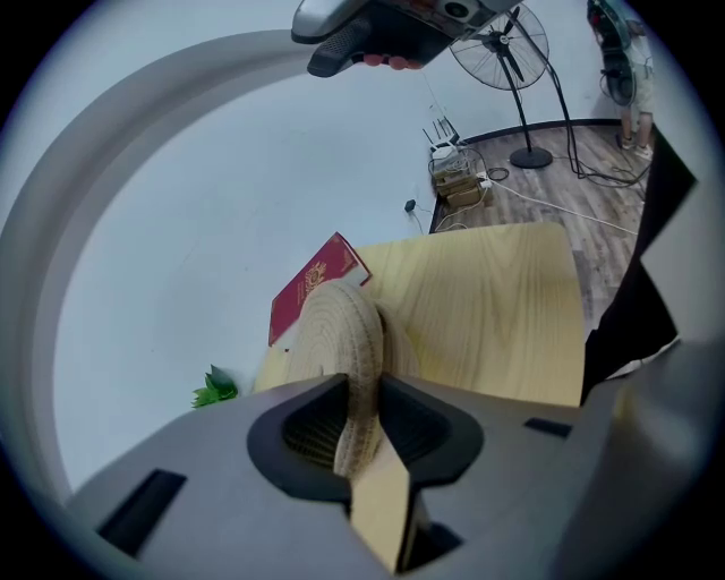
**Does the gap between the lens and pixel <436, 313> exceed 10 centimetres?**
yes

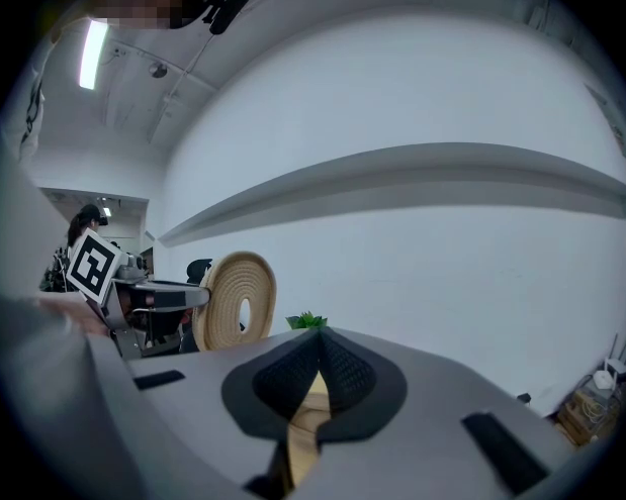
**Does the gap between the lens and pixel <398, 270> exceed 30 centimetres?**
yes

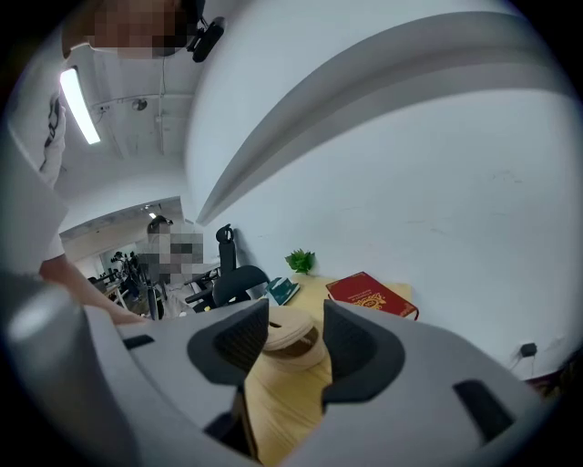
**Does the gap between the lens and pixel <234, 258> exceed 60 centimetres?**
yes

